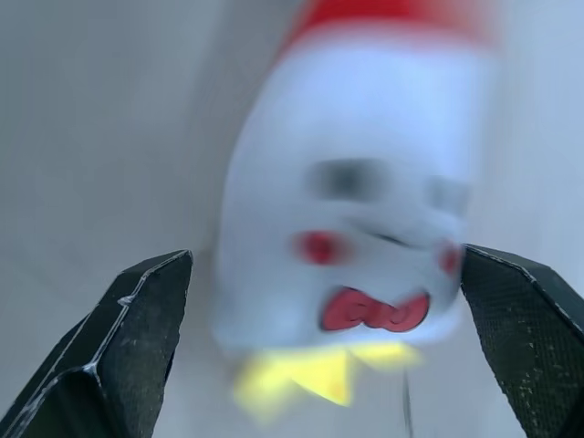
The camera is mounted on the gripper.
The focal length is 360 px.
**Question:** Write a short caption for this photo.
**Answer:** Blurry cartoon-faced object between gripper fingers

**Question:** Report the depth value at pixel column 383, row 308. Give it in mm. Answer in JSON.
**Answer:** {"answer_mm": 84}

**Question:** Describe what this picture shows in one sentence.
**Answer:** A blurry white object with a cartoon face, red cheeks, a red bow tie, a red top and yellow points at the bottom lies on a pale grey surface, with two black gripper fingers on either side.

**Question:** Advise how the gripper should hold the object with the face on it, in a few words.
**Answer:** Gently, by its sides

